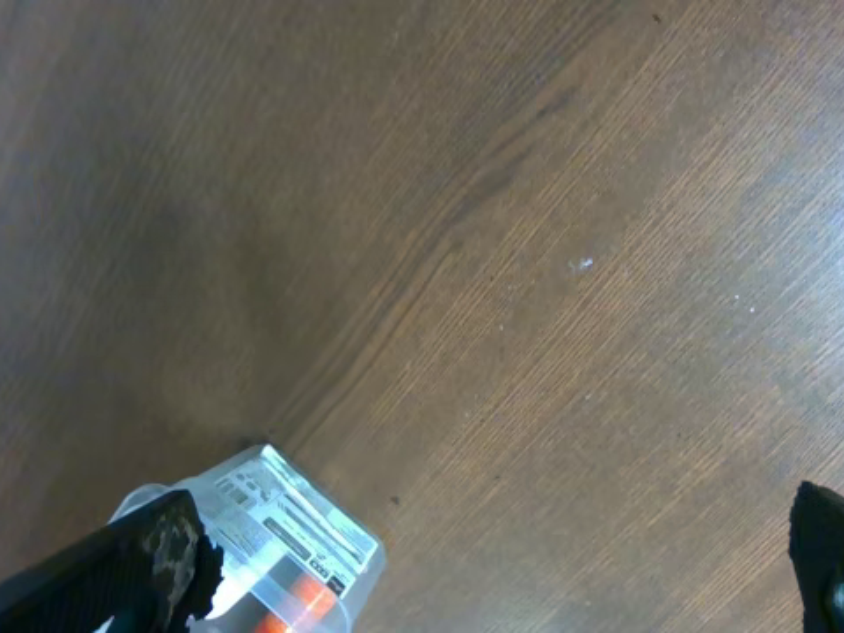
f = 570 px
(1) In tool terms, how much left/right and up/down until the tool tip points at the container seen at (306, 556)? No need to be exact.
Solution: Left 0.09 meters, then down 0.17 meters.
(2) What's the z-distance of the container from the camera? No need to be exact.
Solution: 0.30 meters.
